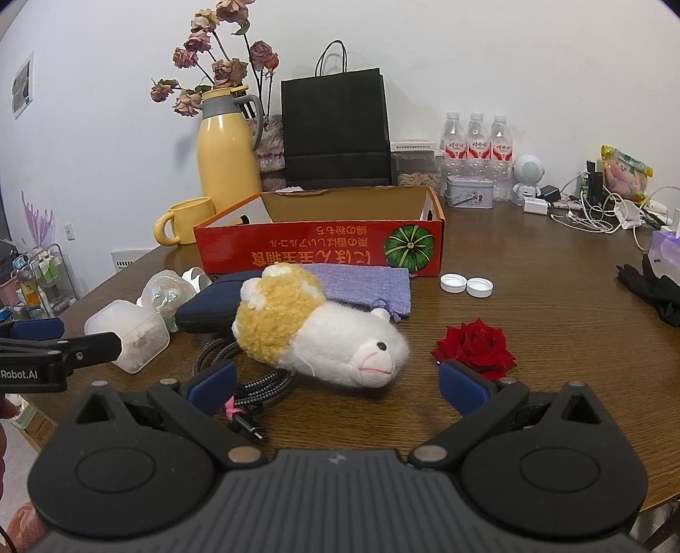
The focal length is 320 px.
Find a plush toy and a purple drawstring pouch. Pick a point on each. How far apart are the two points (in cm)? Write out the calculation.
Plush toy: at (287, 325), depth ≈ 19.1 cm
Purple drawstring pouch: at (357, 285), depth ≈ 32.6 cm
Gap across the image ≈ 5.6 cm
Depth gap = 32.6 − 19.1 = 13.5 cm
Total distance = √(gap across the image² + depth gap²) = √(5.6² + 13.5²) = 14.6 cm
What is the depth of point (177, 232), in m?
0.58
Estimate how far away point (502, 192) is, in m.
0.72
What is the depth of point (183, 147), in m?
0.90
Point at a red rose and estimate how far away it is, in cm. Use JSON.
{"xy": [475, 344], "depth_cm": 20.7}
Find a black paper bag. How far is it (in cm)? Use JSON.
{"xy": [336, 135], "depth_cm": 68.8}
